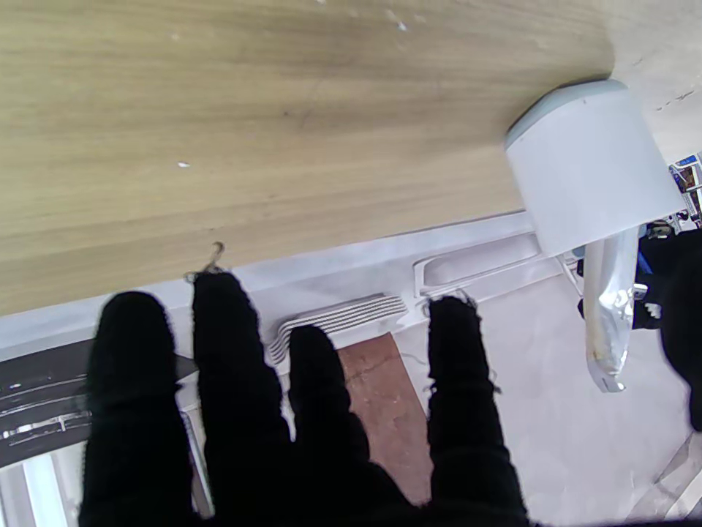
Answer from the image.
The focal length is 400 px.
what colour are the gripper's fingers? they're black.
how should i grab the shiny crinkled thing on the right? hold it gently, since it looks thin and could crumple more.
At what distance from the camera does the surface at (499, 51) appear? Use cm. About 21.3 cm
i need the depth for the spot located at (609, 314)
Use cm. About 25.4 cm
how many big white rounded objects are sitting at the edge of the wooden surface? just one
